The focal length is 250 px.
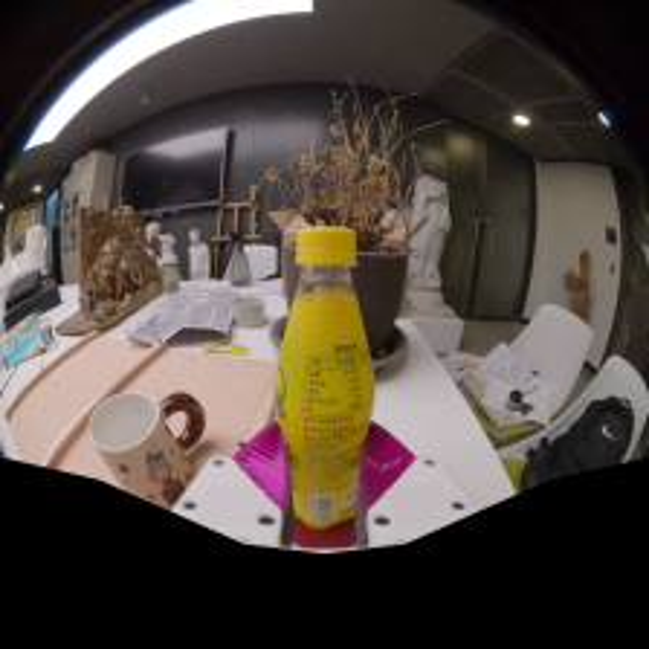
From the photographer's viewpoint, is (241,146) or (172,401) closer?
(172,401)

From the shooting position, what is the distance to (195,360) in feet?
1.43

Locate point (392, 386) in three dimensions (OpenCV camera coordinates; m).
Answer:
(0.113, 0.106, 0.406)

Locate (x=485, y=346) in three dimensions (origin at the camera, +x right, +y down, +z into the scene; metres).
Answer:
(1.742, 0.244, 2.352)

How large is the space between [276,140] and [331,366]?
2.76m

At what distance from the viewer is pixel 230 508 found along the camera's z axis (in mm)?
63

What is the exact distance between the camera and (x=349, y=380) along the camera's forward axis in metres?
0.10

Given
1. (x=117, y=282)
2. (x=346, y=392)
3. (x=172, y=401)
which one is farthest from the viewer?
(x=117, y=282)

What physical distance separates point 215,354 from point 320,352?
0.42 meters

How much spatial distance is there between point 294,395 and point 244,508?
5.4 cm

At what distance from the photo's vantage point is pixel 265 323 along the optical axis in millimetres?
631

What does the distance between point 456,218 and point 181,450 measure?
3.25 meters

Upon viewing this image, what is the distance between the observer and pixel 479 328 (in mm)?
2819

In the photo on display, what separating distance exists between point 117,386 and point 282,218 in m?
0.71

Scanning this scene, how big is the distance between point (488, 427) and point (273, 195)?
253.2 centimetres

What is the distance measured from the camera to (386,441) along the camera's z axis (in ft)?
0.37

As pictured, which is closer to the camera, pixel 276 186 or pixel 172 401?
pixel 172 401

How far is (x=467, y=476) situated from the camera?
0.733ft

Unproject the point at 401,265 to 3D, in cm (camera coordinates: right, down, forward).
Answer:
(12.8, -9.8, 40.4)

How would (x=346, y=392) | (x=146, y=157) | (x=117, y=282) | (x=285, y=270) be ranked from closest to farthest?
(x=346, y=392) < (x=285, y=270) < (x=117, y=282) < (x=146, y=157)

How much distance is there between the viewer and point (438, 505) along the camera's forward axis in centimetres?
6.3

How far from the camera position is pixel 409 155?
2187 mm

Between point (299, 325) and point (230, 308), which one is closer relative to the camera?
point (299, 325)
